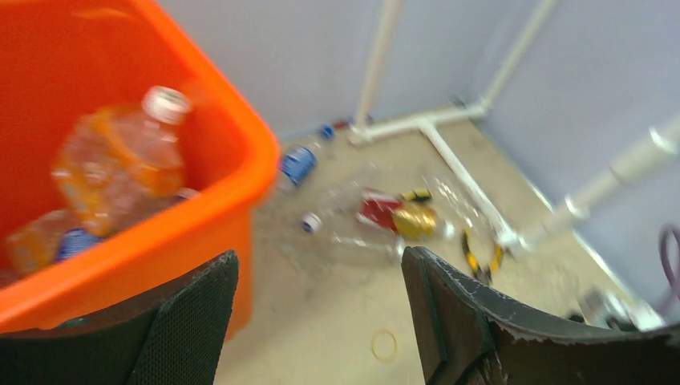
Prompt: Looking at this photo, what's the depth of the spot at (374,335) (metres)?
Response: 0.552 m

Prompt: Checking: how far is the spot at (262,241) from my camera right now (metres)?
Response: 0.616 m

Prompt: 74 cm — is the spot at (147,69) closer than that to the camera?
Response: Yes

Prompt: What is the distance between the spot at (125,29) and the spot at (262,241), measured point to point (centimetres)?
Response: 37.6 cm

